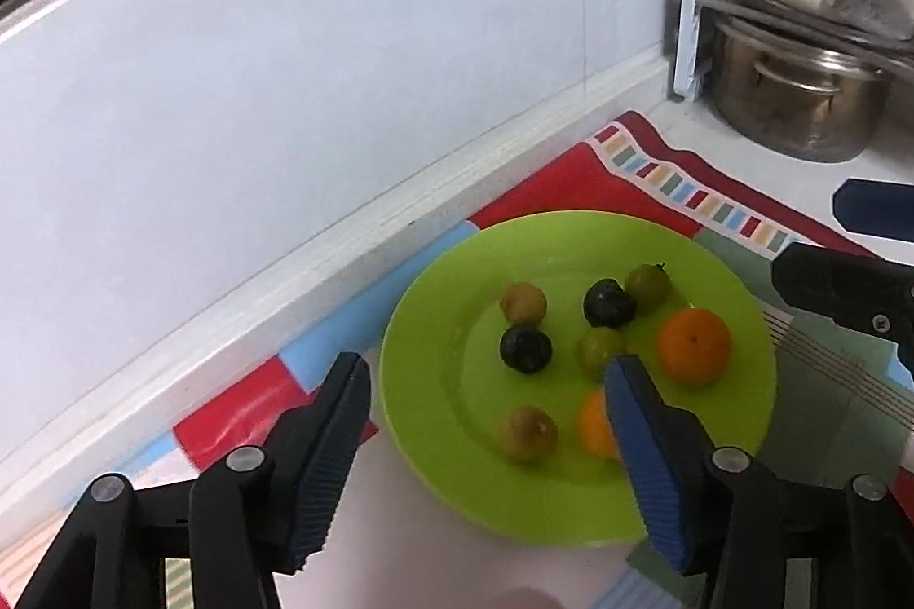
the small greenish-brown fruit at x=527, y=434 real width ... 2.8 cm.
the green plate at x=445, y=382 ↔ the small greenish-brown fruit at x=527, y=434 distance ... 6.1 cm.
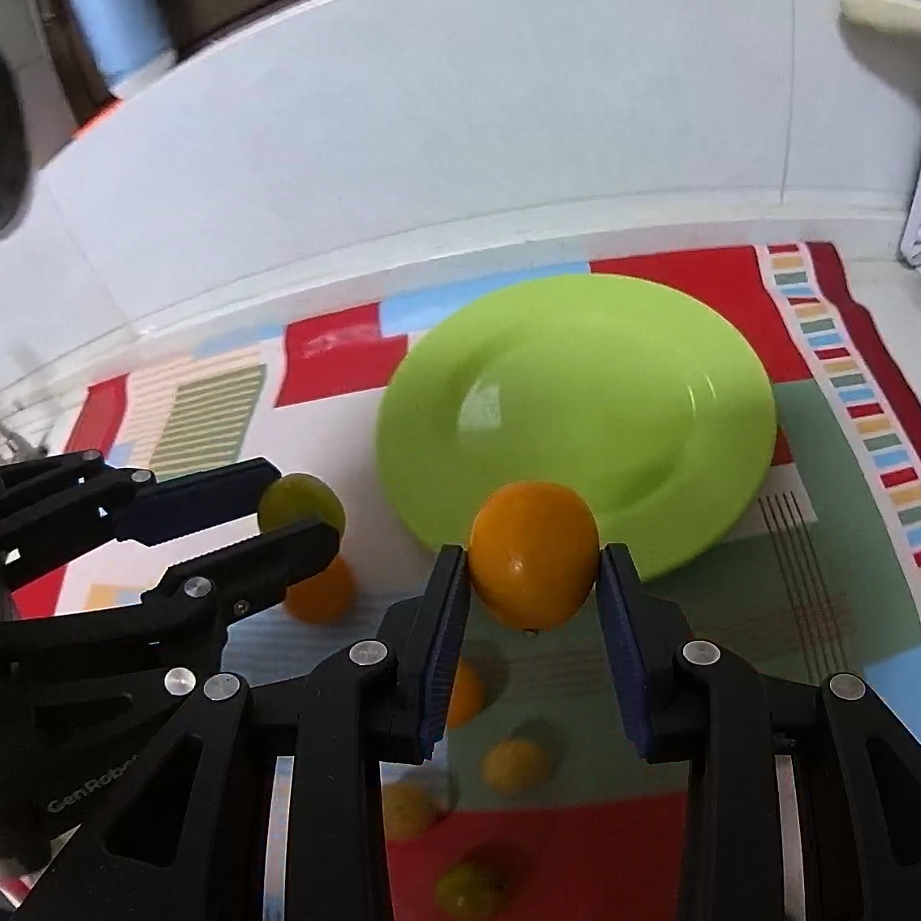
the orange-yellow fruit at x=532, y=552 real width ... 2.9 cm.
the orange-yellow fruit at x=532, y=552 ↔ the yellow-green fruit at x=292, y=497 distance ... 9.2 cm.
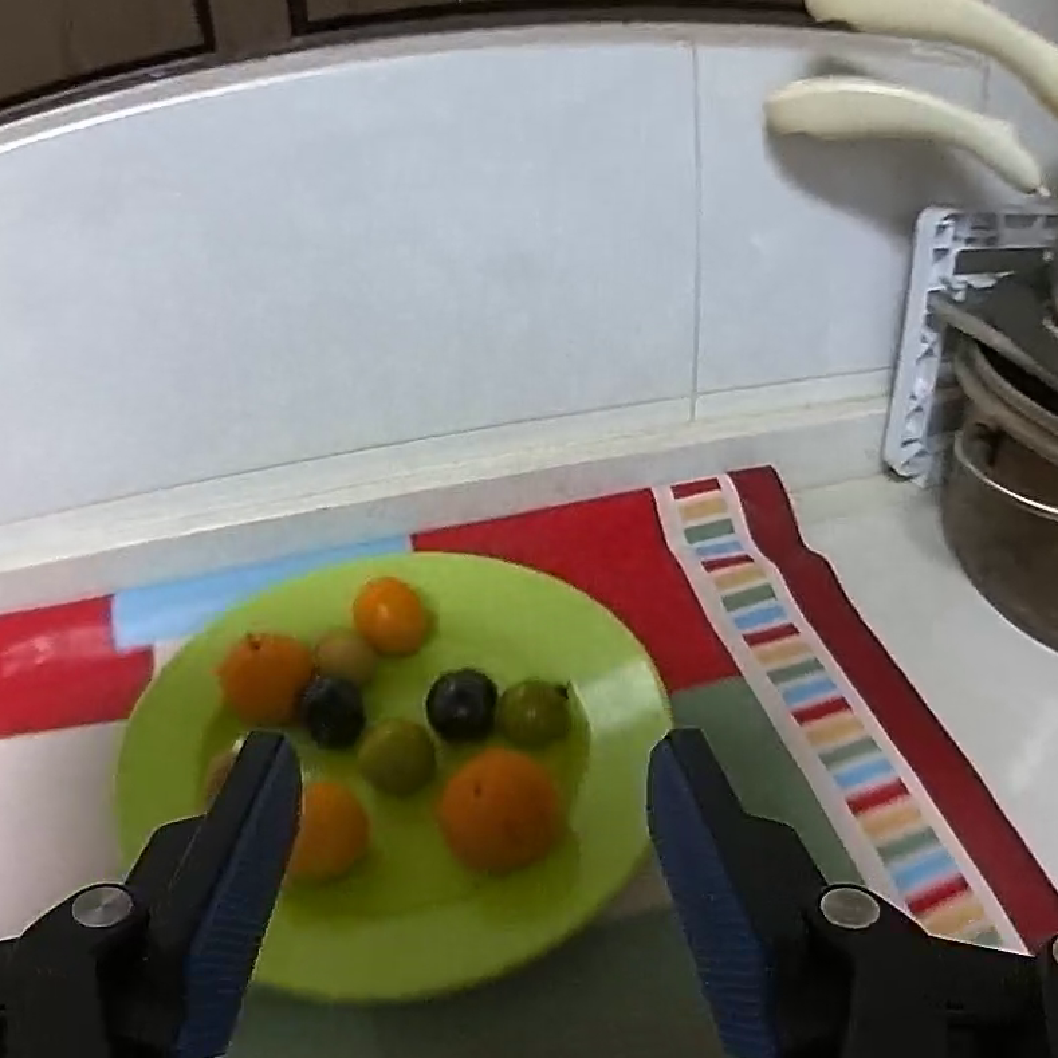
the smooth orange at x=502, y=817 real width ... 4.1 cm.
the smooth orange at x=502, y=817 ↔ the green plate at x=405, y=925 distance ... 4.9 cm.
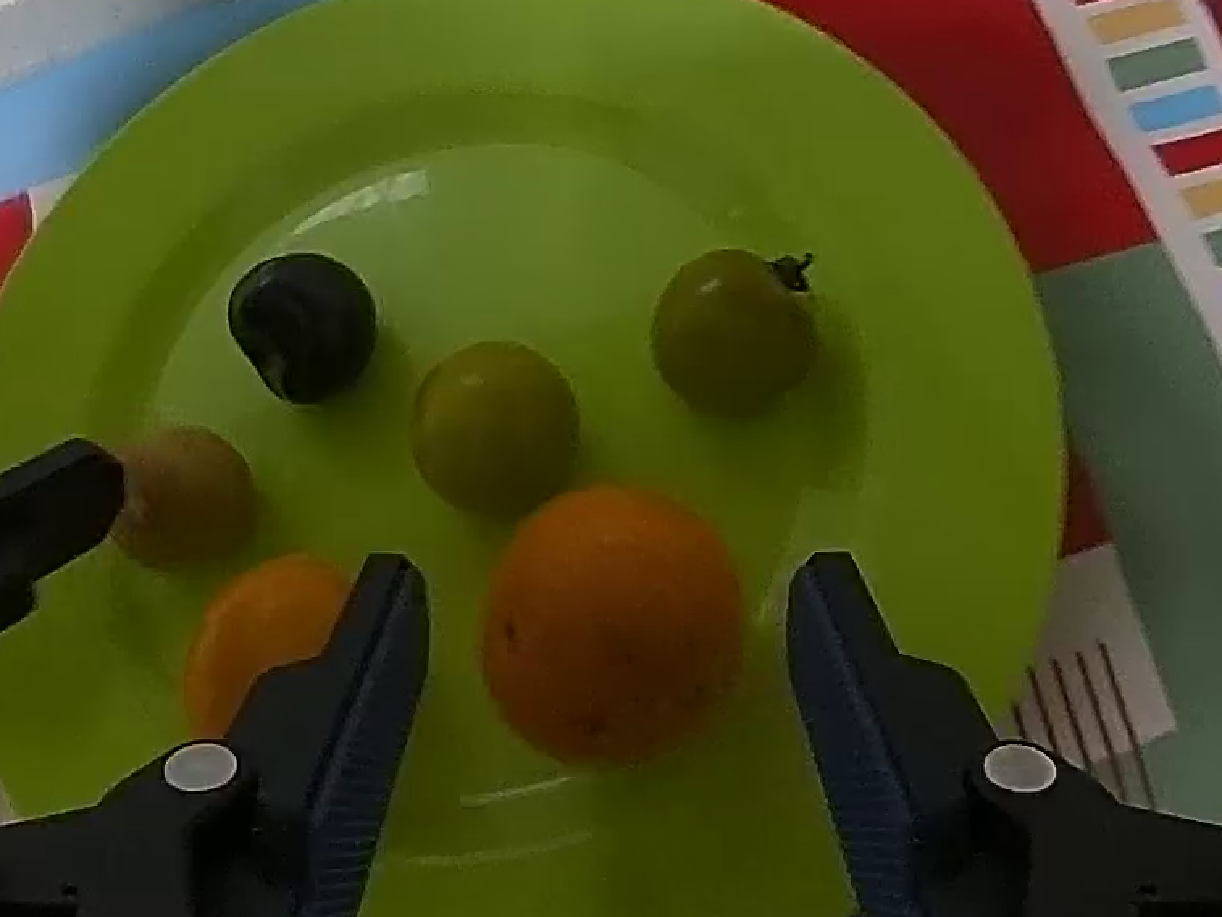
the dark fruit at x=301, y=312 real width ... 2.5 cm.
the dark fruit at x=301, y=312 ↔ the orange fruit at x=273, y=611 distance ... 5.6 cm.
